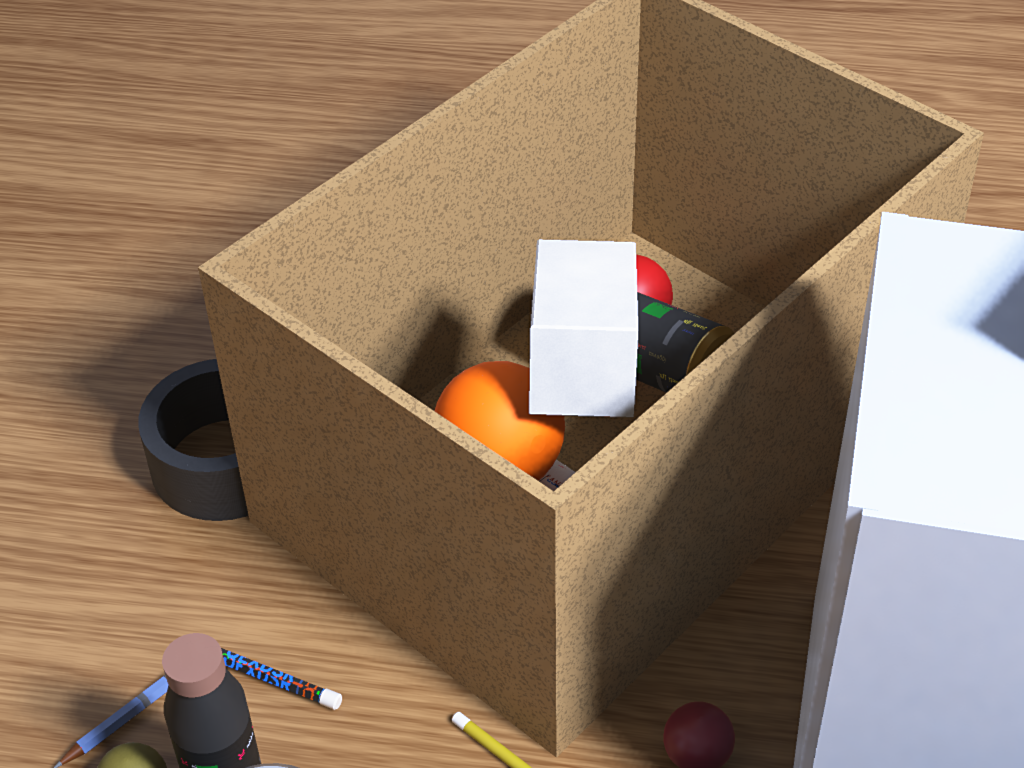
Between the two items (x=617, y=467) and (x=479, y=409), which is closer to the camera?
(x=617, y=467)

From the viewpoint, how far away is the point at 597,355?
929 mm

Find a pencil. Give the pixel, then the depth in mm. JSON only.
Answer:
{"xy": [282, 680], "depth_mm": 1015}

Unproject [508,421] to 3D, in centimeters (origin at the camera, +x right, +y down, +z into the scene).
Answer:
(-0.2, 2.1, 96.3)

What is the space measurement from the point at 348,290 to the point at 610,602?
260 mm

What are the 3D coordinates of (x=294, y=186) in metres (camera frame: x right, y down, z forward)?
(-0.168, -0.152, 1.340)

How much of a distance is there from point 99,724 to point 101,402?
26.6cm

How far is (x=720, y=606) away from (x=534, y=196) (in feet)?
0.993

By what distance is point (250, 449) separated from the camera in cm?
104.3

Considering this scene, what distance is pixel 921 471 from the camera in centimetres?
72.6

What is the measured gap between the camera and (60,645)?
104.7 centimetres

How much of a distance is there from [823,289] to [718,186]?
0.860 ft

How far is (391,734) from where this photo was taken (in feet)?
3.278

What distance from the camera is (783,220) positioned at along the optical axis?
1168 mm

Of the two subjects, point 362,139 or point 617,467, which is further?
point 362,139

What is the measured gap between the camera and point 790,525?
1.098 meters

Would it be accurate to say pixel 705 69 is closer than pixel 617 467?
No

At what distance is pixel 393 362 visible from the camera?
113.1cm

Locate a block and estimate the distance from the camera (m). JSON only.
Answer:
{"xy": [584, 329], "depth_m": 0.920}
